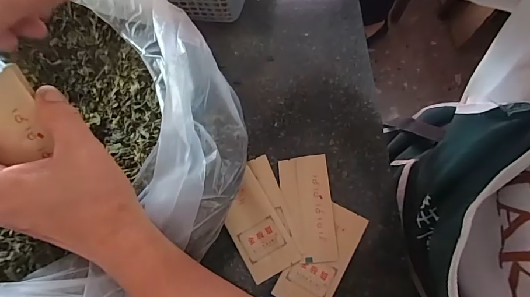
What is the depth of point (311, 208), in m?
0.35
